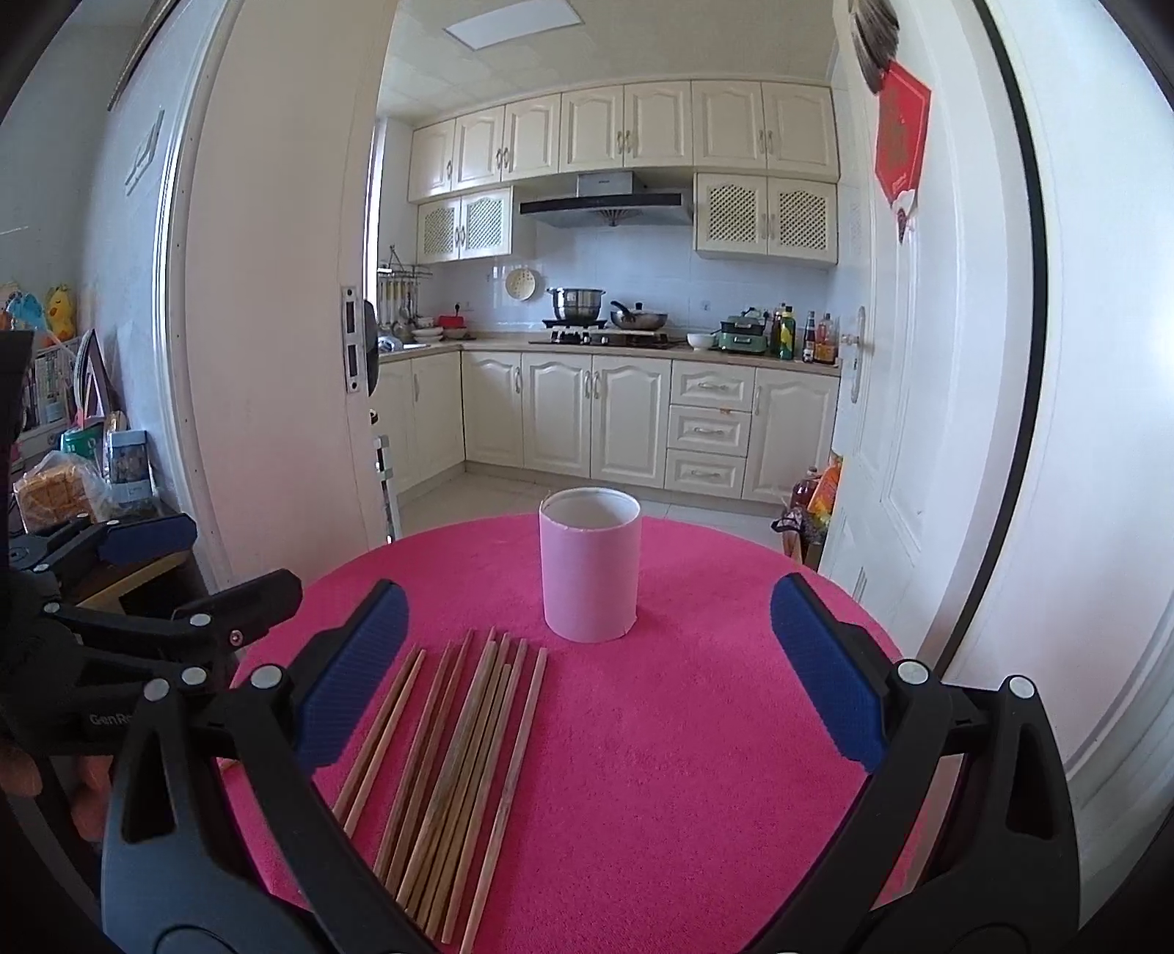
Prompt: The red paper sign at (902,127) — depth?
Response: 0.496 m.

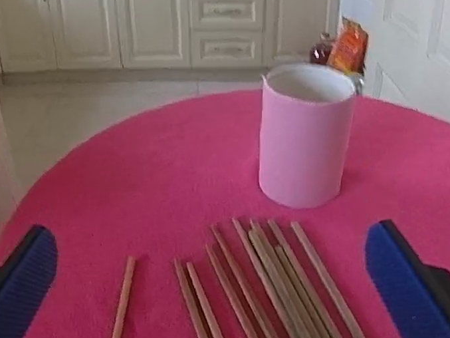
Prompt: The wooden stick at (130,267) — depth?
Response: 0.294 m.

